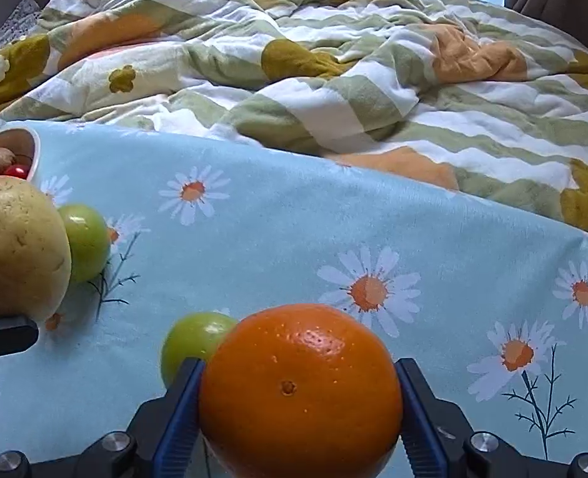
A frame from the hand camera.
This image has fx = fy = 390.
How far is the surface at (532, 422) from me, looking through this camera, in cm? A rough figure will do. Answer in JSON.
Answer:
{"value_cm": 17}
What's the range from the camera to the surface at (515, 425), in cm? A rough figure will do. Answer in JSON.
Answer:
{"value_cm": 17}
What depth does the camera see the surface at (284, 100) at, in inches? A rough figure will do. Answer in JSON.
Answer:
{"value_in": 20}
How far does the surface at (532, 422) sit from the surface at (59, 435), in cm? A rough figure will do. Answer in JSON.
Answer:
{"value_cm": 28}
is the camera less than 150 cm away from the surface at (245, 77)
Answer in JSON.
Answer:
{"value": true}
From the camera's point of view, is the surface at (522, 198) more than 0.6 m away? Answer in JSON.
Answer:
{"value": false}
